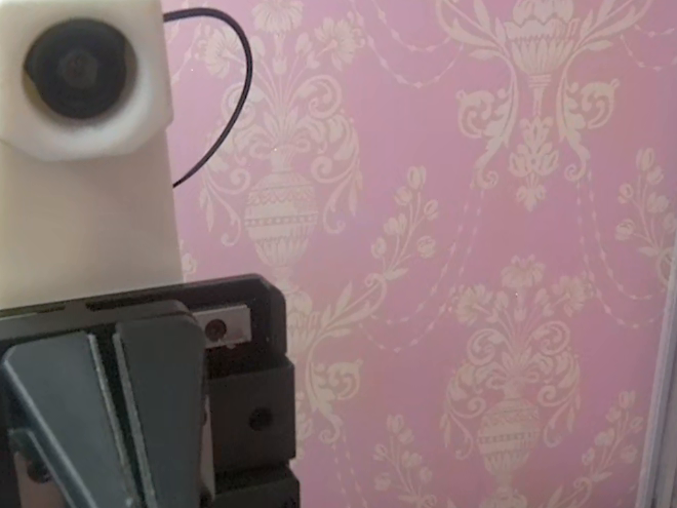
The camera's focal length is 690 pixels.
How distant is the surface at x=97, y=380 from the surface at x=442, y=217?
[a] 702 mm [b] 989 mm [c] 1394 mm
[a]

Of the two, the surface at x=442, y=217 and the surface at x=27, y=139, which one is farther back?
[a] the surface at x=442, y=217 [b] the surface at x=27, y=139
[a]

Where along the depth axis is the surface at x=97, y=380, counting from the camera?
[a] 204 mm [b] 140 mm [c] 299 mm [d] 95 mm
[b]

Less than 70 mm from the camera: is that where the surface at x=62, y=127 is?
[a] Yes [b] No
[b]

